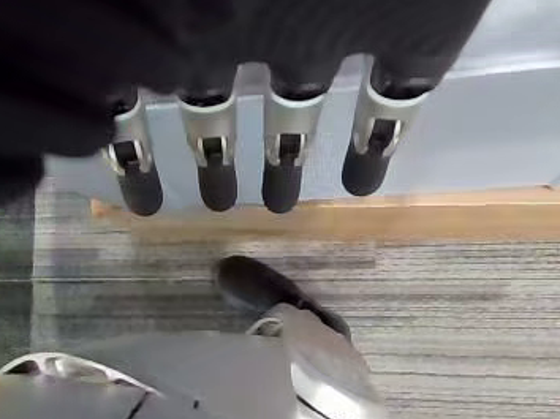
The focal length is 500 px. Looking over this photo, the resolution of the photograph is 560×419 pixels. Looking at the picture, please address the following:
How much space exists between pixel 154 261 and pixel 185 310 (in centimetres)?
7.5

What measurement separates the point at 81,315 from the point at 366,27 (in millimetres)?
611

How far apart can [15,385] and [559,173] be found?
1.216ft

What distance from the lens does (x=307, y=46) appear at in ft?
0.308

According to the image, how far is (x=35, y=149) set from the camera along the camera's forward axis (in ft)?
0.242

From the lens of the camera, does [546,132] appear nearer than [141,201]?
No

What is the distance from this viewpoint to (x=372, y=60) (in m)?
0.104

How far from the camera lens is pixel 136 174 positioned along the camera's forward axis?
0.662 feet

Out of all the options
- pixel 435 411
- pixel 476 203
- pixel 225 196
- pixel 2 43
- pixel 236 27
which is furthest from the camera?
pixel 435 411

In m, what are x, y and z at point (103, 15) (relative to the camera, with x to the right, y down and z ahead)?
(-0.023, -0.025, 0.066)

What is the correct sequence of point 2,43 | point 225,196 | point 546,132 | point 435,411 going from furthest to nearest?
point 435,411, point 546,132, point 225,196, point 2,43

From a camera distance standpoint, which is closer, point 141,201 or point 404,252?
point 141,201

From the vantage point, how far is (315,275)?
2.000 ft

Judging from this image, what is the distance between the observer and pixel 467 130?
0.898ft

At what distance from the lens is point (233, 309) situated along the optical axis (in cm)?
60.5

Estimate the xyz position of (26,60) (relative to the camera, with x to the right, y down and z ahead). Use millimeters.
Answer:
(-33, -20, 66)

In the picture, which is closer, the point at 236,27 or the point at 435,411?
the point at 236,27

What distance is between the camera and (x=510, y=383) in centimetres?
58.6

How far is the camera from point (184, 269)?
615 millimetres

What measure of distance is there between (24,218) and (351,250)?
42.5cm

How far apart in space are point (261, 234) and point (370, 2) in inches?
20.61

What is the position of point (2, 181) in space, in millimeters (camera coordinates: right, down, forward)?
(-41, -4, 71)

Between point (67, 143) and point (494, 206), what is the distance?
0.422 meters
